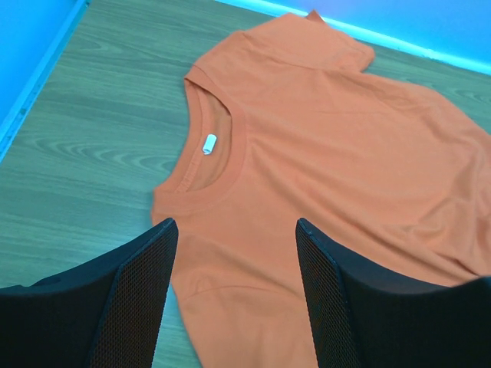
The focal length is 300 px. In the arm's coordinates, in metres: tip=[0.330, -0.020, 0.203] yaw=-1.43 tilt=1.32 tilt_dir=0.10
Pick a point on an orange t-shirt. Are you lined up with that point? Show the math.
Orange t-shirt: pixel (369, 156)
Where the gripper would land if lowered straight down: (209, 280)
Gap right in the image ≈ 0.211 m
Gap up in the image ≈ 0.171 m
Image right, in the arm's axes = (cos(yaw), sin(yaw)) = (cos(-1.43), sin(-1.43)) = (0.140, -0.990)
Image up, in the arm's axes = (-sin(yaw), cos(yaw)) = (0.990, 0.140)
Move = gap right × image right + gap up × image up = 0.211 × (0.140, -0.990) + 0.171 × (0.990, 0.140) = (0.199, -0.185) m
Goal = tip + move = (0.330, -0.020) + (0.199, -0.185) = (0.529, -0.205) m
Distance to move = √(0.199² + (-0.185)²) = 0.272 m
Lined up (within 0.02 m)? 0.272 ≥ 0.02, so no
